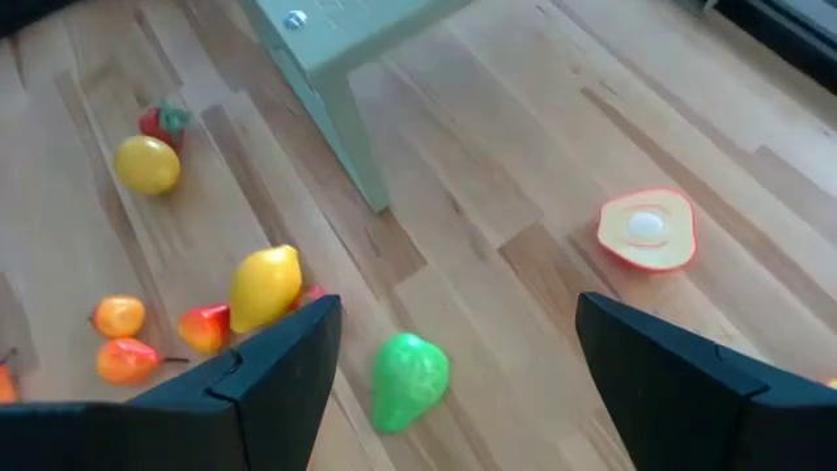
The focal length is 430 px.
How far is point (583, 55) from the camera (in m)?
0.348
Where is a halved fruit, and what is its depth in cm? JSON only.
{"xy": [646, 229], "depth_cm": 26.2}
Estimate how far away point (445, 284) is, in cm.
29.1
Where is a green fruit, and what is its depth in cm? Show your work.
Pixel: (408, 380)
Opposite edges: (411, 332), (411, 423)
Size in pixels = 423 - 332 = 91 px
Real size: about 5.3 cm
Depth = focal length * real size / size in pixels = 430 * 5.3 / 91 = 25.0 cm
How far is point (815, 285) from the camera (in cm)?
26.7
